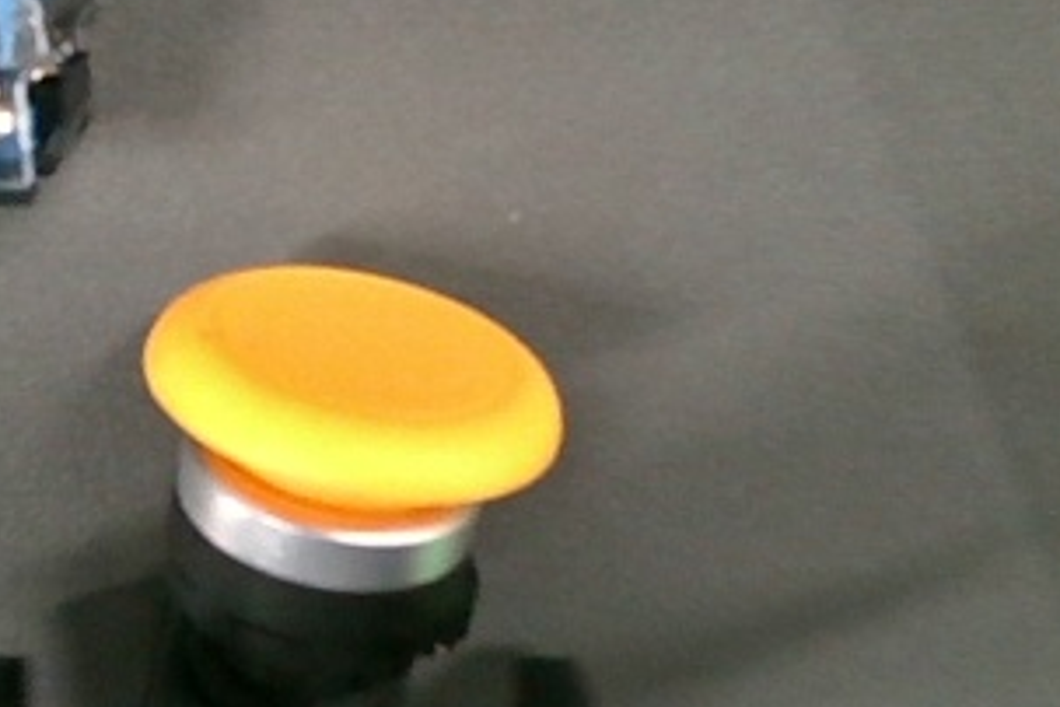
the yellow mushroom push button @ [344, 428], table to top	36 mm.
